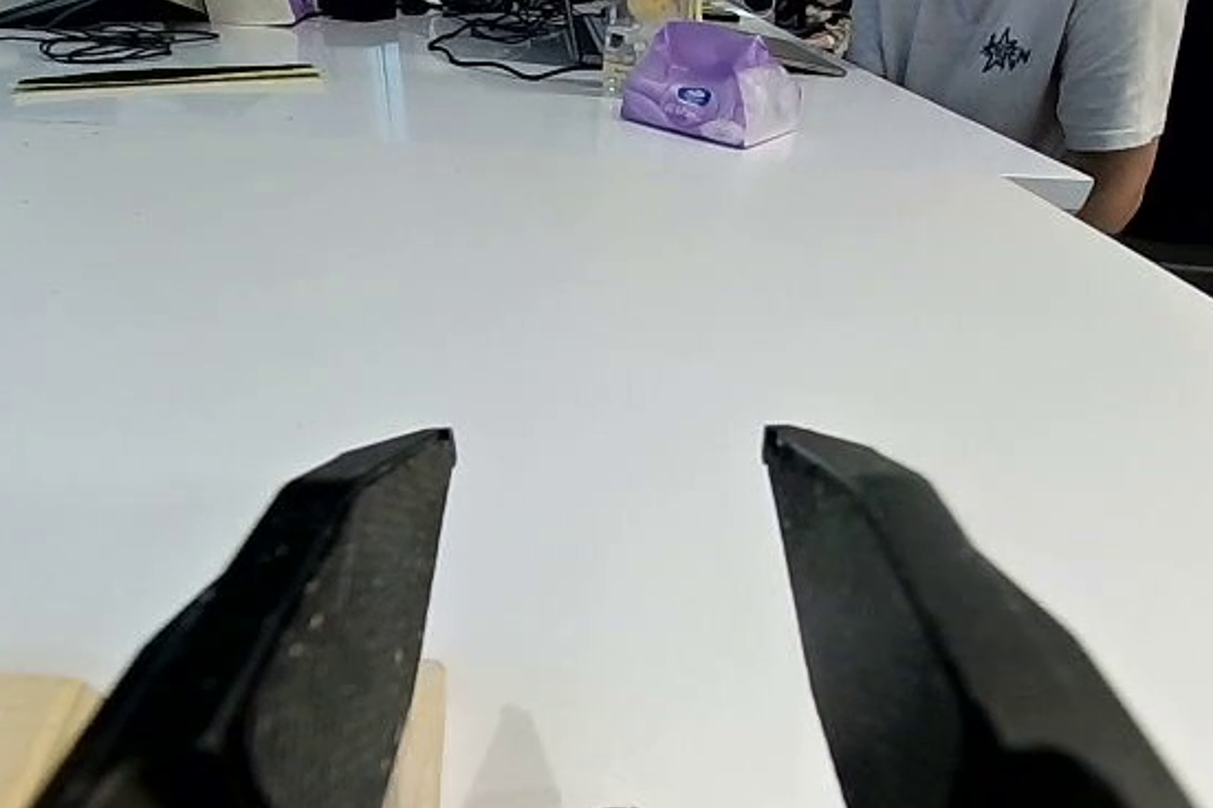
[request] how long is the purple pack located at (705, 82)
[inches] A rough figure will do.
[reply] 5 in
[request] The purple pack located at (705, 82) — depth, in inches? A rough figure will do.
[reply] 21 in
